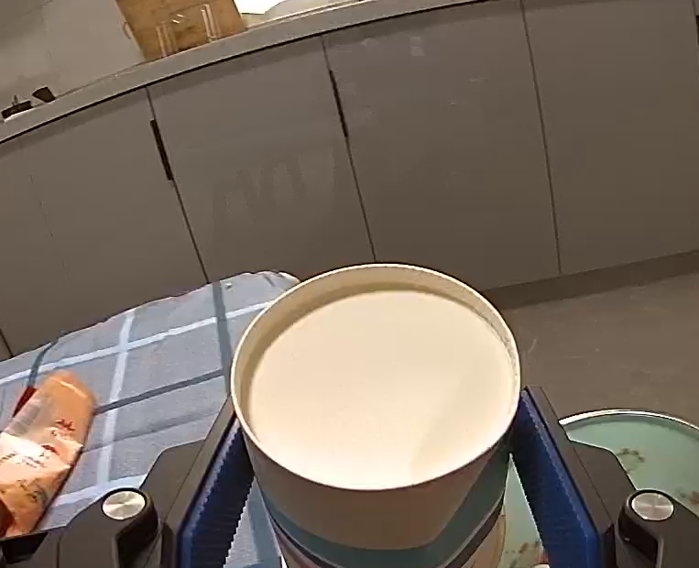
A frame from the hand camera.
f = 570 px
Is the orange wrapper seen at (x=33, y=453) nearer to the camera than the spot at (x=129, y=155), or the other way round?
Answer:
The orange wrapper seen at (x=33, y=453).
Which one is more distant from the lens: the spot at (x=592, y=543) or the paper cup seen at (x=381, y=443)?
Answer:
The paper cup seen at (x=381, y=443).
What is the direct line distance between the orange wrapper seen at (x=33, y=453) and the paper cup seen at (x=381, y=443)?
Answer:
36.4 cm.
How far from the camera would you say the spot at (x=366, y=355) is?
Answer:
10.2 cm.
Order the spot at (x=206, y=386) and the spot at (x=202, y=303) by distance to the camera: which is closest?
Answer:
The spot at (x=206, y=386).
